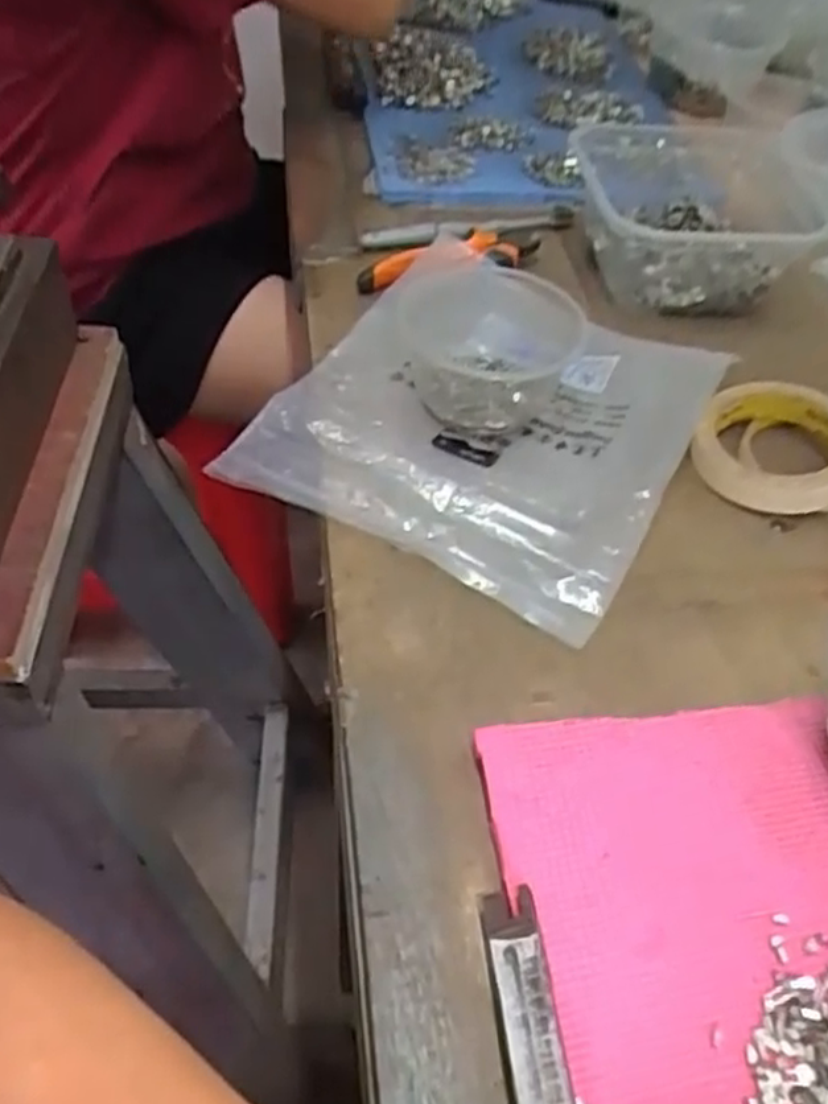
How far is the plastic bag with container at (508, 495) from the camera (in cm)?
56.3
